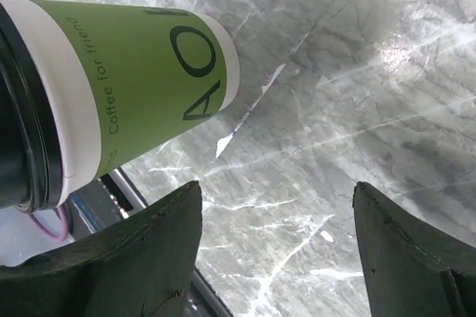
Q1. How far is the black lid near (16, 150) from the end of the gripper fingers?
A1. About 9.1cm.

